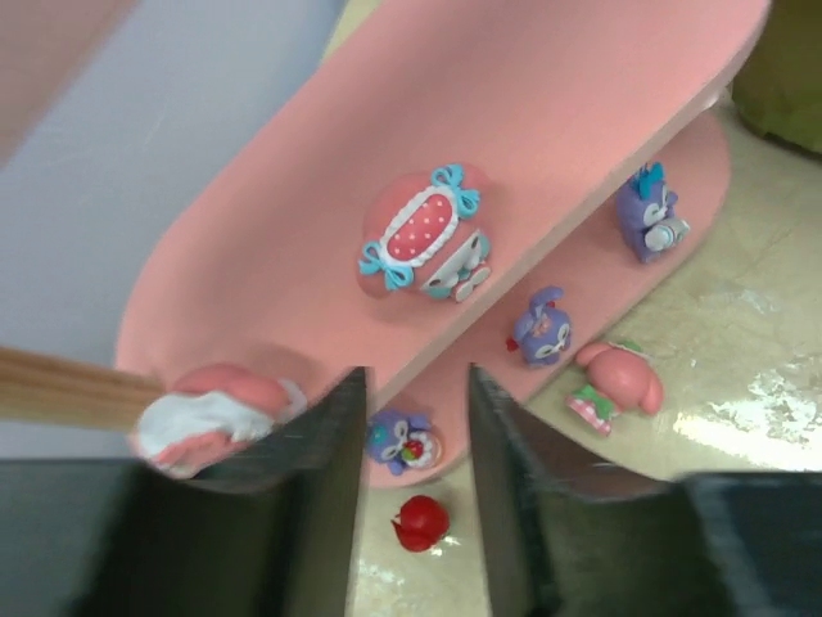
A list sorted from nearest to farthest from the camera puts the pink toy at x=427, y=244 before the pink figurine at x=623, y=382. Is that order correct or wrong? correct
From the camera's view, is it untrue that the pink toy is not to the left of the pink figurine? yes
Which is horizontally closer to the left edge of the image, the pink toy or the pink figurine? the pink toy
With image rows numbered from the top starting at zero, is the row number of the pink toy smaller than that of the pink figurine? yes
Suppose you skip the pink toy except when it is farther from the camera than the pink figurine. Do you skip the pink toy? yes
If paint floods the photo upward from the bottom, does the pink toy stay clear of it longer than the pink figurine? yes
